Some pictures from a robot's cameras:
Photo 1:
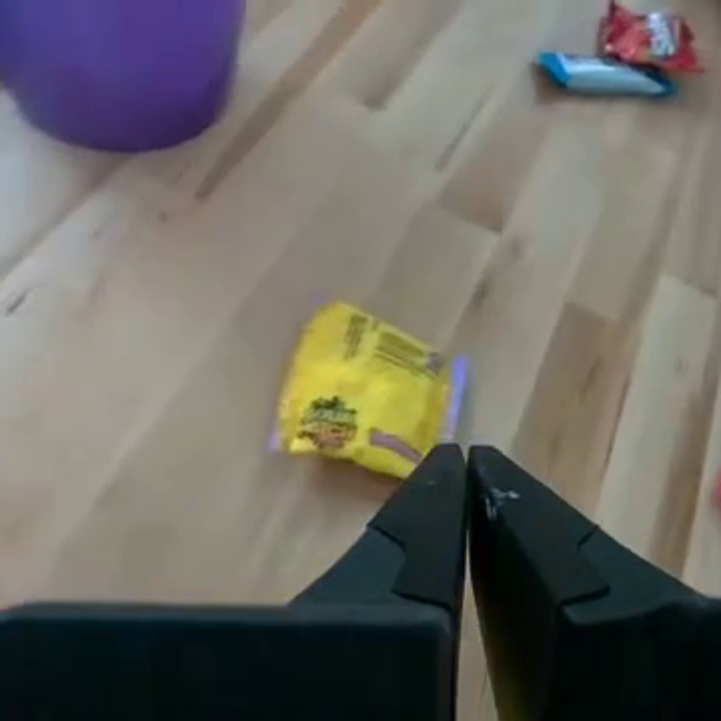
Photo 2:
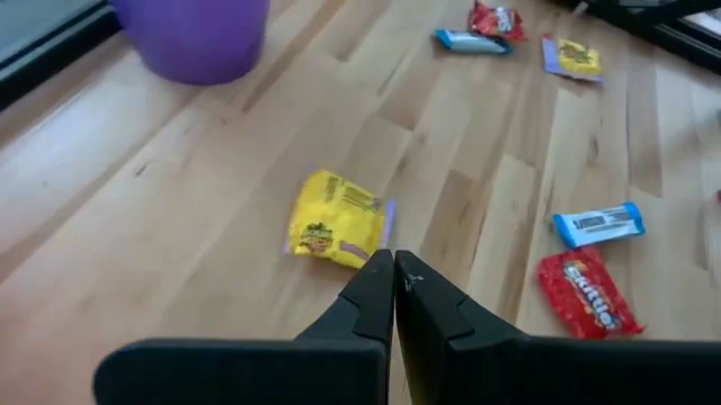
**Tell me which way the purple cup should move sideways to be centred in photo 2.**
Right.

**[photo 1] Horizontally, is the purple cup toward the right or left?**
Left.

